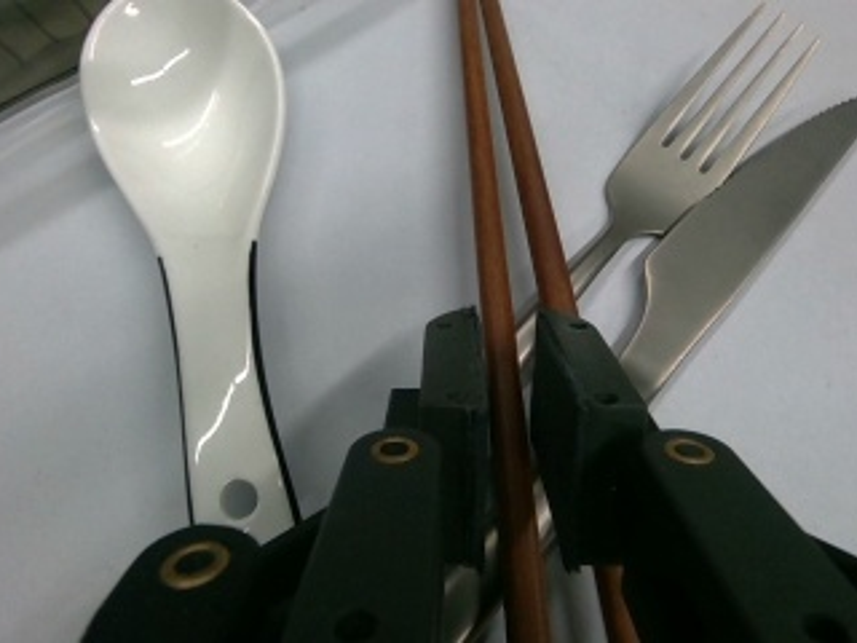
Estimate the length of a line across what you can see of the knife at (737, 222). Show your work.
True size ≈ 2.0 cm
Opposite edges: (707, 197), (771, 250)
Apparent size = √((771 - 707)² + (250 - 197)²) = 83 px
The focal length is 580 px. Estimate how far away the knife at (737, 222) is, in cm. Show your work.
Depth = focal length × true size / apparent size = 580 × 2.0 / 83 = 14.0 cm
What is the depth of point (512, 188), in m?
0.14
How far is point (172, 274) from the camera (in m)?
0.11
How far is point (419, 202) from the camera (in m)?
0.14
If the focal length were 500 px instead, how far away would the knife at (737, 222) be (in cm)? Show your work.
Depth = focal length × true size / apparent size = 500 × 2.0 / 83 = 12.0 cm
